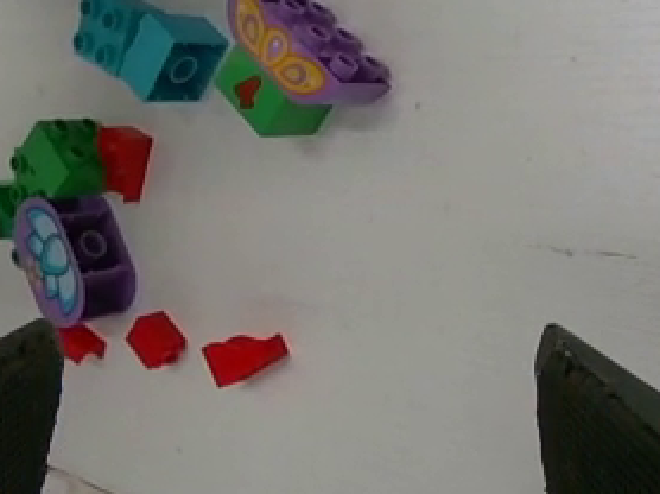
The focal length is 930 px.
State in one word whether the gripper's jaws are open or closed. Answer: Open
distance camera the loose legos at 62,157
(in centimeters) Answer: Roughly 41.9 cm from the viewpoint.
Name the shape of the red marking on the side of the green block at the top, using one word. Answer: Heart
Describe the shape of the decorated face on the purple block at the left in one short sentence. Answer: It is a flat, elongated oval with rounded ends.
